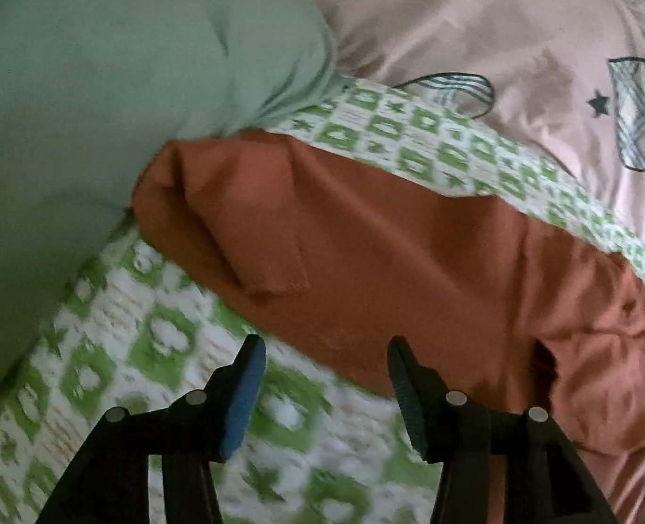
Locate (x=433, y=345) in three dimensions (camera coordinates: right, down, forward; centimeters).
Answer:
(7.1, 5.3, 17.1)

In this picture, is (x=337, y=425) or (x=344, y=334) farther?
(x=344, y=334)

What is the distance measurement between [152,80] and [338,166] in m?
0.17

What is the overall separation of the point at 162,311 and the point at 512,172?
1.306 feet

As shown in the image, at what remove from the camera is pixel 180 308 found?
0.16m

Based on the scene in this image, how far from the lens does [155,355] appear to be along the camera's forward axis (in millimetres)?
144

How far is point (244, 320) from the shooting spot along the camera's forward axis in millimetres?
167

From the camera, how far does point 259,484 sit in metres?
0.12

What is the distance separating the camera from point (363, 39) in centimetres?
30.3

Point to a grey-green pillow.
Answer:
(95,91)

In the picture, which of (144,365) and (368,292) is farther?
(368,292)

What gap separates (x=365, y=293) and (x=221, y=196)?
4.45 inches

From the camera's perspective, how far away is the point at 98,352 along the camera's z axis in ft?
0.44

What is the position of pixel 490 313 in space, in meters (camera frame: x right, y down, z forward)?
(0.124, 0.038, 0.187)

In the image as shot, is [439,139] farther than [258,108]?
Yes

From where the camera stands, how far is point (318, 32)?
0.920 feet

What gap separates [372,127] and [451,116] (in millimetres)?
132

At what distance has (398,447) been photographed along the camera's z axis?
13.8cm
